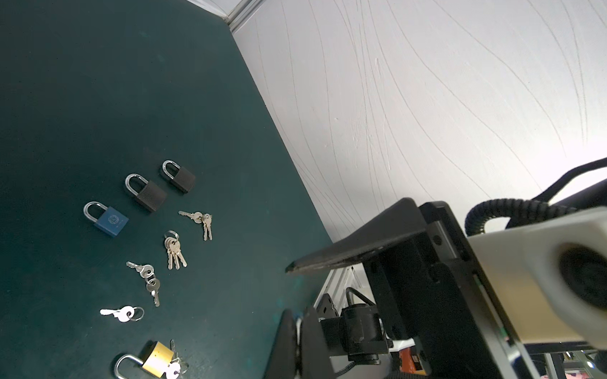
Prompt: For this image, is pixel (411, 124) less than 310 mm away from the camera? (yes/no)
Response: No.

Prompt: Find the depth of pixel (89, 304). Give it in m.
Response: 0.233 m.

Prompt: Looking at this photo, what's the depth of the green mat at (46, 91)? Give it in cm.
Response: 26.3 cm.

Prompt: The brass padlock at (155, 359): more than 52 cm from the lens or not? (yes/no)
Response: No.

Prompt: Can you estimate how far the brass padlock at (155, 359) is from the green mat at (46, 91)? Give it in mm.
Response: 306 mm.

